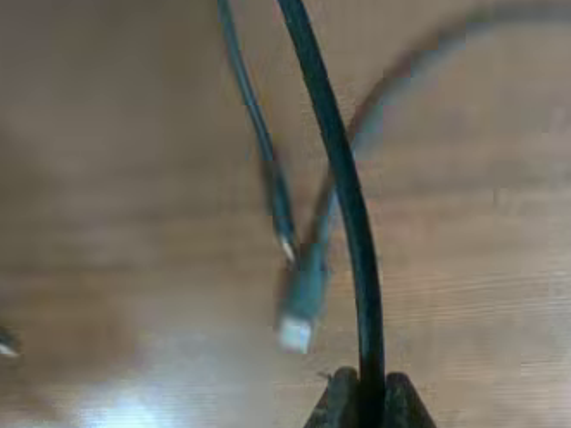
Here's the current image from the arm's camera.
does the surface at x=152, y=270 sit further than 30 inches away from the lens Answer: no
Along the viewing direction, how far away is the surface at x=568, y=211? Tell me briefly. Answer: It's 8.2 inches away.
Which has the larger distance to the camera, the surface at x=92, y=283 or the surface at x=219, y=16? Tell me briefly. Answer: It's the surface at x=92, y=283.
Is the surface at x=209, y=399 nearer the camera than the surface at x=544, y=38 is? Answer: no
